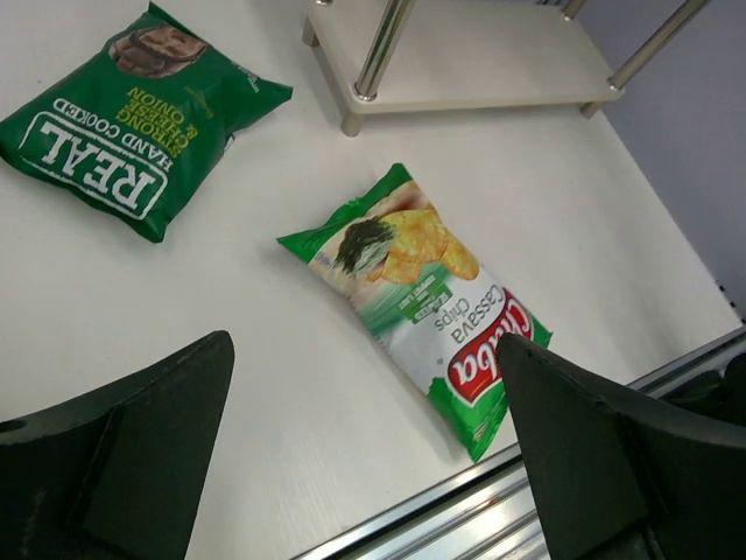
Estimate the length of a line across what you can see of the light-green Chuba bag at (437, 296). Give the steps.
True size ≈ 13.0 cm
Edges: (382, 346), (477, 261)
Size in pixels = √((477 − 382)² + (346 − 261)²) = 127 px
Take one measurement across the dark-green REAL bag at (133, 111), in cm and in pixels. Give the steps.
True size ≈ 14.9 cm
Edges: (83, 65), (205, 176)
Size in pixels = √((205 − 83)² + (176 − 65)²) = 165 px
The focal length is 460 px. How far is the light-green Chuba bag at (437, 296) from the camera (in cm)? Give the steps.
Depth = focal length × true size / size in pixels = 460 × 13.0 / 127 = 47.1 cm
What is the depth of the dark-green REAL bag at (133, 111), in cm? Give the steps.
Depth = focal length × true size / size in pixels = 460 × 14.9 / 165 = 41.5 cm
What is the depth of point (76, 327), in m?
0.387
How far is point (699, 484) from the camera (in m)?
0.060
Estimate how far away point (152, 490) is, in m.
0.093
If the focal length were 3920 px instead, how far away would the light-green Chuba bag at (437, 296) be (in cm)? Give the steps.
Depth = focal length × true size / size in pixels = 3920 × 13.0 / 127 = 401.3 cm
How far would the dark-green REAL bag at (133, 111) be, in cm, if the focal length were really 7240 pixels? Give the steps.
Depth = focal length × true size / size in pixels = 7240 × 14.9 / 165 = 653.8 cm
